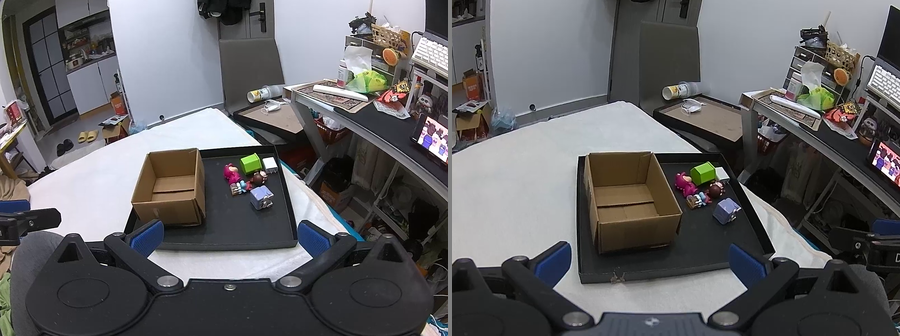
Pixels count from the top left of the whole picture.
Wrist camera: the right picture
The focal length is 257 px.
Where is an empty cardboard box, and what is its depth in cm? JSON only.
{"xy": [632, 206], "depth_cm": 57.6}
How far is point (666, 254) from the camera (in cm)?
50.5
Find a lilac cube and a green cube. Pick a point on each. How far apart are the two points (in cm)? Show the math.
Lilac cube: at (726, 210), depth ≈ 56.7 cm
Green cube: at (703, 172), depth ≈ 64.7 cm
Gap in the image plane ≈ 9.8 cm
Depth gap = 64.7 − 56.7 = 8.0 cm
Total distance = √(gap in the image plane² + depth gap²) = √(9.8² + 8.0²) = 12.7 cm
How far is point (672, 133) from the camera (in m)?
0.869
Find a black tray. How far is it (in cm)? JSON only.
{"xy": [671, 268], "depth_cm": 44.4}
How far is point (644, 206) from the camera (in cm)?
58.4
